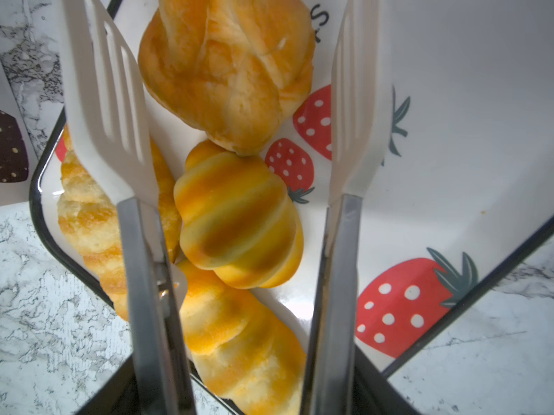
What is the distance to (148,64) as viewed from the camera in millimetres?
102

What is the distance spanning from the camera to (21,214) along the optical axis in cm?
17.1

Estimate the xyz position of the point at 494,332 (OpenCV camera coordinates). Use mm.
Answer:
(135, 74, 168)

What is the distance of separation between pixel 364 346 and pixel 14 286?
0.296 m

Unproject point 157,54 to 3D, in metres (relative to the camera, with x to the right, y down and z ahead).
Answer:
(-0.057, -0.068, 0.102)

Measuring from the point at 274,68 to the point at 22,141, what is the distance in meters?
0.198

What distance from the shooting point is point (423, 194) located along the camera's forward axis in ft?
0.492

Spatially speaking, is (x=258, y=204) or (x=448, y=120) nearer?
(x=258, y=204)

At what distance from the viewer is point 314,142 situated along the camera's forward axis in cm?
14.7

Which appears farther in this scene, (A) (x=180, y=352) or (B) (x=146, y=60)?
(B) (x=146, y=60)

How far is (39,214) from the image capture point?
151mm

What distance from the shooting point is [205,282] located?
142 mm

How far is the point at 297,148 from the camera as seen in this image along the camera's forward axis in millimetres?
148

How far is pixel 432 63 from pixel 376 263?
11.3 cm

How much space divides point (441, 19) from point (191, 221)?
6.55 inches

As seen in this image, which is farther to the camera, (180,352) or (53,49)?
(53,49)

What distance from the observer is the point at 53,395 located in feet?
0.669

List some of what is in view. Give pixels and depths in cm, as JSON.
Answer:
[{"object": "striped roll", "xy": [236, 215], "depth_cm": 11.0}, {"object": "tray", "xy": [466, 144], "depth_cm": 14.4}]
